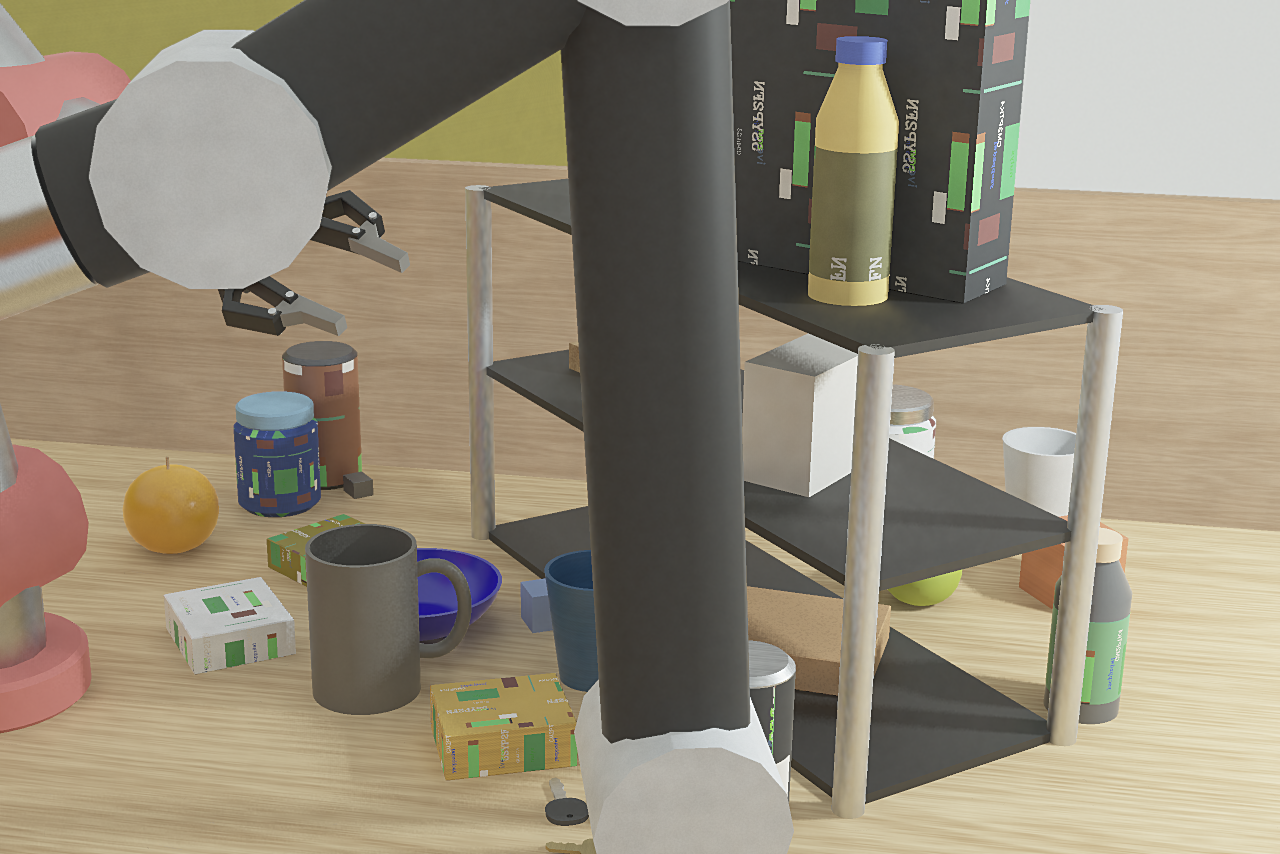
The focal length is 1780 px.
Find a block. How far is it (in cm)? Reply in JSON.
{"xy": [799, 415], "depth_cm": 116.5}
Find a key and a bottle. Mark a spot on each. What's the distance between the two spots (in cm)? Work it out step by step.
Key: at (572, 847), depth ≈ 104.7 cm
Bottle: at (854, 179), depth ≈ 105.9 cm
Offset across the image ≈ 42.9 cm
Depth offset = 105.9 - 104.7 = 1.2 cm
Total distance = √(offset across the image² + depth offset²) = √(42.9² + 1.2²) = 42.9 cm
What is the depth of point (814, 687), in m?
1.22
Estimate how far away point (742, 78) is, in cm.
114.5
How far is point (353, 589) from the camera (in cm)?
116.9
